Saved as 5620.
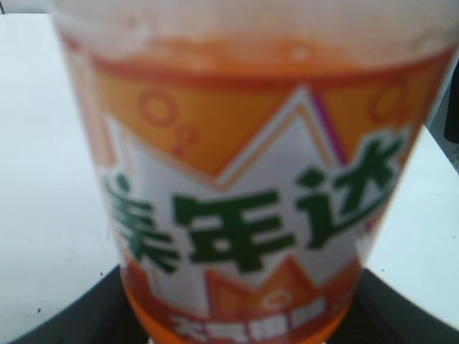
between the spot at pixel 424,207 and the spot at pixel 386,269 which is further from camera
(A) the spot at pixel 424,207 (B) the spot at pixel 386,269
(A)
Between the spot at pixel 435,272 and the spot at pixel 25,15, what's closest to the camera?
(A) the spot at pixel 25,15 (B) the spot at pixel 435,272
(B)
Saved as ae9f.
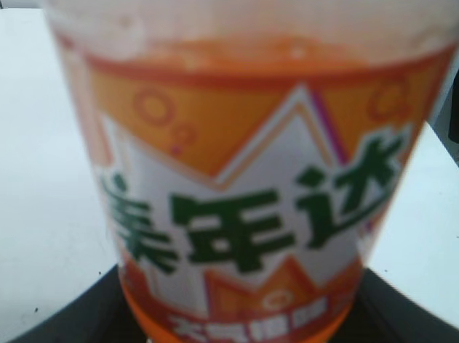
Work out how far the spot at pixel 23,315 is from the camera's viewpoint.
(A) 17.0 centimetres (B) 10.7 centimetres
(A)
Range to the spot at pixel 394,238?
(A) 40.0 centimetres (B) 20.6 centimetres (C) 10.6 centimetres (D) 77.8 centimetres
(B)
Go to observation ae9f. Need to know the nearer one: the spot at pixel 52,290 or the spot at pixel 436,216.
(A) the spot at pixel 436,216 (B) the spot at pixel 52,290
(B)
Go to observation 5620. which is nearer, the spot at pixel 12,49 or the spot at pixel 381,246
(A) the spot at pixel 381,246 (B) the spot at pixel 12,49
(A)
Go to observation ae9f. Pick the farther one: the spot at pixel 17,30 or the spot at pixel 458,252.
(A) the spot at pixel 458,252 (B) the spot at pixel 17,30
(B)
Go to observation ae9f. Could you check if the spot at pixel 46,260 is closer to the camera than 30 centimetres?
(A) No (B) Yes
(B)
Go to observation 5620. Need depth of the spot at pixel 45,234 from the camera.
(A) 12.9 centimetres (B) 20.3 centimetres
(B)
